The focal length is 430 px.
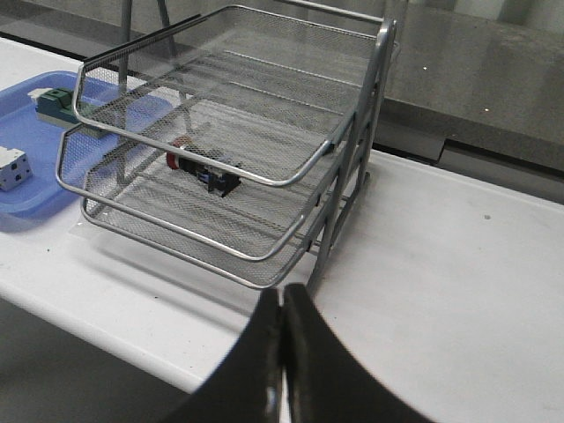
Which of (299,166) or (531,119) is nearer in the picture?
(299,166)

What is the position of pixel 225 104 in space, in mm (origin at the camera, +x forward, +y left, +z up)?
(484, 60, 108)

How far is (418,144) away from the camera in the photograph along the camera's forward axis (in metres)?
0.685

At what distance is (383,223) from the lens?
0.576m

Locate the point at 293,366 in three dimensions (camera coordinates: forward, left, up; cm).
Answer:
(8.4, -0.3, -3.2)

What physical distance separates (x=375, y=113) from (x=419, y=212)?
0.176m

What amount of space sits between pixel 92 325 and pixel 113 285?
1.98 inches

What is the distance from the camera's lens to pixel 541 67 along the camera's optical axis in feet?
2.735

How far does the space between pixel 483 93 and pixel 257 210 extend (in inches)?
16.69

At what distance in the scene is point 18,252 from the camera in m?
0.482

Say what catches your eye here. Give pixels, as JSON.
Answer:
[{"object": "rack", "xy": [352, 159]}]

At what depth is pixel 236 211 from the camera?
1.826ft

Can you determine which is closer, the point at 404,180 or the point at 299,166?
the point at 299,166

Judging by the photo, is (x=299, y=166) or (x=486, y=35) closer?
(x=299, y=166)

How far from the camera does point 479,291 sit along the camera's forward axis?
0.499 m

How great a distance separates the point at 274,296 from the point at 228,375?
0.034 m

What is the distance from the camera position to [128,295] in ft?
1.474

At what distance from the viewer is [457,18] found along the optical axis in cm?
104.7
